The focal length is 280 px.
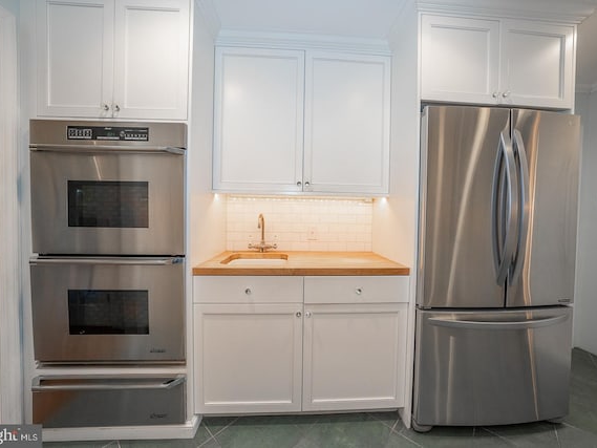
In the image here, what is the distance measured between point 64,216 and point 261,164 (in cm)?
114

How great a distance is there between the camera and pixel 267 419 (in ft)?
5.85

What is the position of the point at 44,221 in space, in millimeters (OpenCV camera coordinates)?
(-1334, -11, 1534)

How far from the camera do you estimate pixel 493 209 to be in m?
1.56

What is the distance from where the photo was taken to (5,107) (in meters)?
1.49

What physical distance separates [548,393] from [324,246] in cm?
168

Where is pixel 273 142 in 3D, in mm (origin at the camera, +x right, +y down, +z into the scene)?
(-169, -563, 1962)

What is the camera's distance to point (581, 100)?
2.62 metres

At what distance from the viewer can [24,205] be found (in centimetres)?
157

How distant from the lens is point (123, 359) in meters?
1.58

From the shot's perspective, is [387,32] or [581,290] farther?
[581,290]

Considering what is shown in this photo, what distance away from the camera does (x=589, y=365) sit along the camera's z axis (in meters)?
2.39

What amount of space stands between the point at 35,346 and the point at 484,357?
97.5 inches

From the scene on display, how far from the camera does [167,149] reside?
4.92 ft

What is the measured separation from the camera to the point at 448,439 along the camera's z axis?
1.62m

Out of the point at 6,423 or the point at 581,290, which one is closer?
the point at 6,423

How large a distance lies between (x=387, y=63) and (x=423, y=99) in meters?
0.55

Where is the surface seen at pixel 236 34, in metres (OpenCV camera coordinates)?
(-0.41, -1.26, 1.91)

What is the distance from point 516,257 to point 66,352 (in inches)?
99.3

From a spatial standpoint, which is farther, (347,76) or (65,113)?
(347,76)

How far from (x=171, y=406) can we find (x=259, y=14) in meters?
2.36
